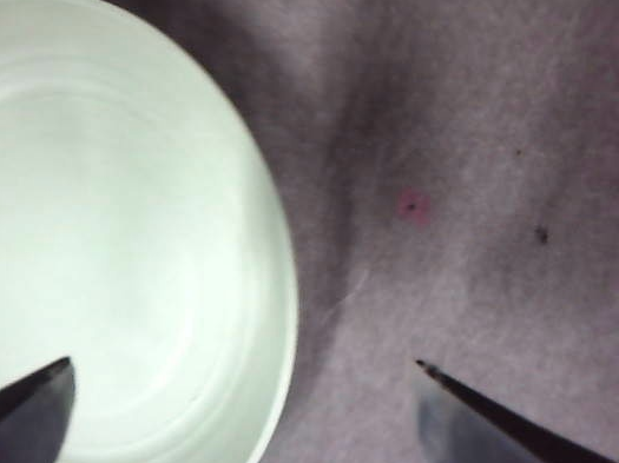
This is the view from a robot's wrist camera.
> how much distance between gripper fingers and the green plate at (x=66, y=259)
Measure in inches. Roughly is fine. Don't use digits.
five inches
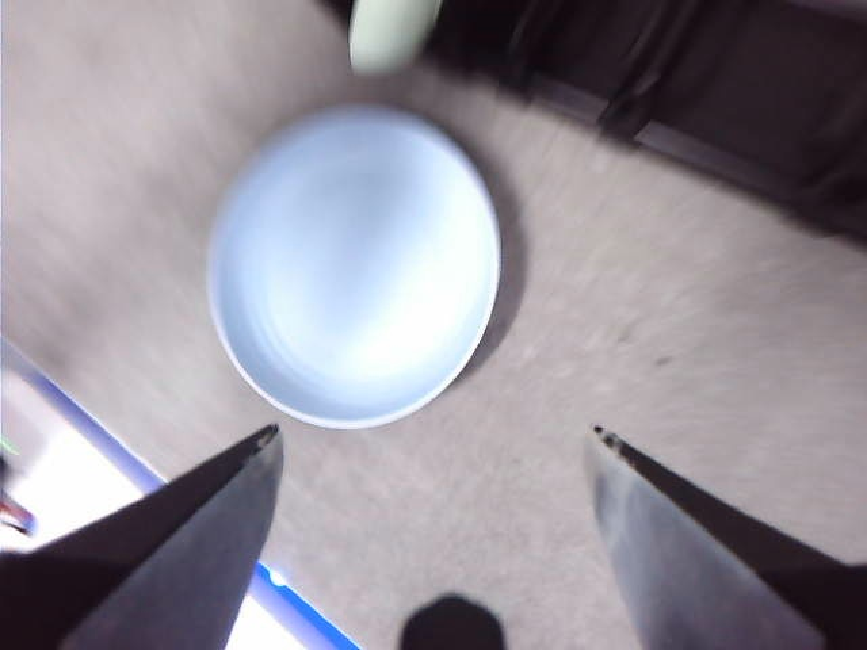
> how much distance between gripper fingers and the blue plate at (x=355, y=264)
Measure in inches. Roughly is fine. Don't use digits.
twelve inches
